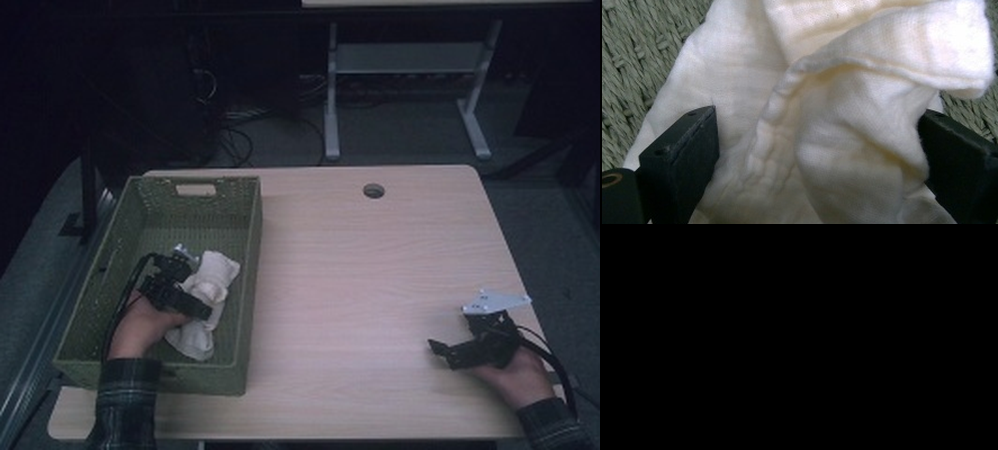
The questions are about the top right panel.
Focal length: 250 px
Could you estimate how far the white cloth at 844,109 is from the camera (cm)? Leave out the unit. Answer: 7.2
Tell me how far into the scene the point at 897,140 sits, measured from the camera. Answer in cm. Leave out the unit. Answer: 7.4
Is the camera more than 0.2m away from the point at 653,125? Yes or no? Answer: no
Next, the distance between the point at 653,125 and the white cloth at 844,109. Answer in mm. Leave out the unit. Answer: 72
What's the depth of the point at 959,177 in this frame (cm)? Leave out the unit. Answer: 7.4
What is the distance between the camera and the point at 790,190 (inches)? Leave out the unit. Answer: 3.6
